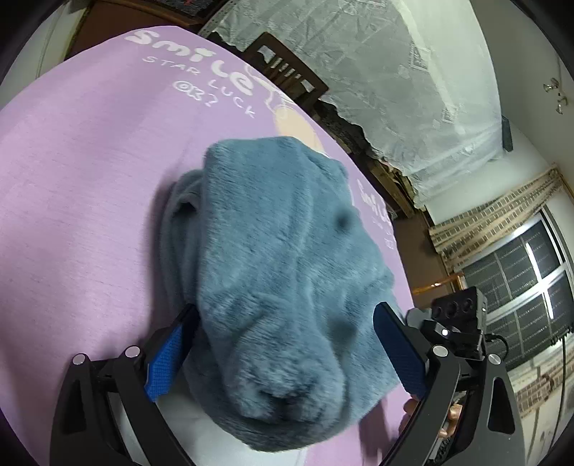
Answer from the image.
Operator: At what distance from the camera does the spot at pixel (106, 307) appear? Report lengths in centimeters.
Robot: 8.0
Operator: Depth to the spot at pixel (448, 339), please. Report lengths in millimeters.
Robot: 138
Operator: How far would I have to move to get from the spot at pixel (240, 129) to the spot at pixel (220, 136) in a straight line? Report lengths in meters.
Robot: 0.046
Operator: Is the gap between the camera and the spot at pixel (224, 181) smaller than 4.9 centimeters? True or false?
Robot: False
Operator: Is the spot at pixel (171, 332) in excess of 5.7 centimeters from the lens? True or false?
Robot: True
